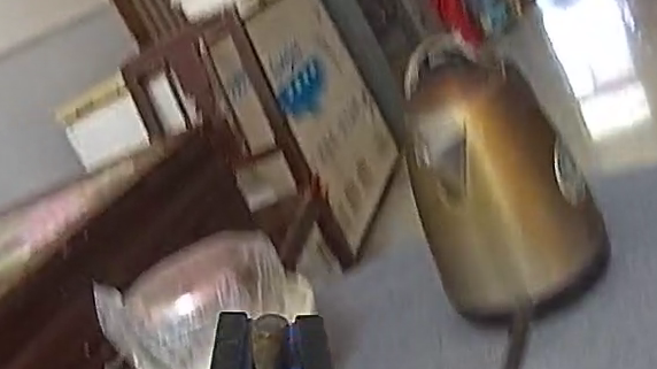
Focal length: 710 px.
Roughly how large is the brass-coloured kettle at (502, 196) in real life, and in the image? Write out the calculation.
Actual size: about 24.1 cm
Edge pixels: (443, 35), (543, 306)
Size in pixels = sqrt((543 - 443)^2 + (306 - 35)^2) = 289 px
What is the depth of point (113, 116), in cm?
196.4
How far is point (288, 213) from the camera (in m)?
1.701
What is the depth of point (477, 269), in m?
0.564
